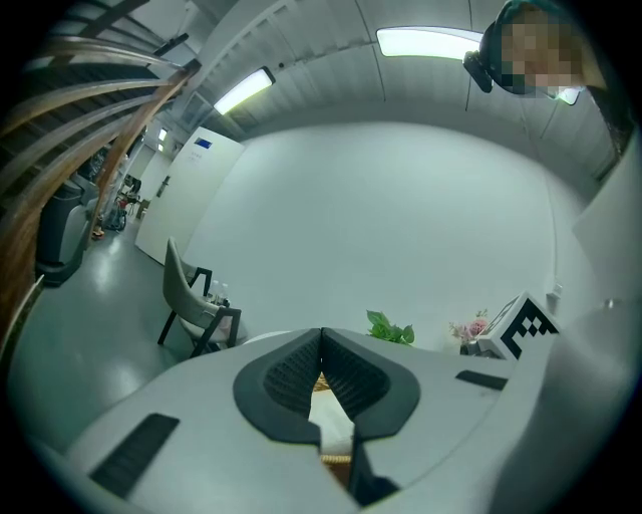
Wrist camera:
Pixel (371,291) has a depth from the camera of 66.7 cm.
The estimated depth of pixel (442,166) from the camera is 66.7 cm.
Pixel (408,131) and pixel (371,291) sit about 115.0 cm from each other.
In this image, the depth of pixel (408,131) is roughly 82.6 cm.
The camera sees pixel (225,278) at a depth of 113.9 cm.
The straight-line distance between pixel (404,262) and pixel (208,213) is 220.3 cm.
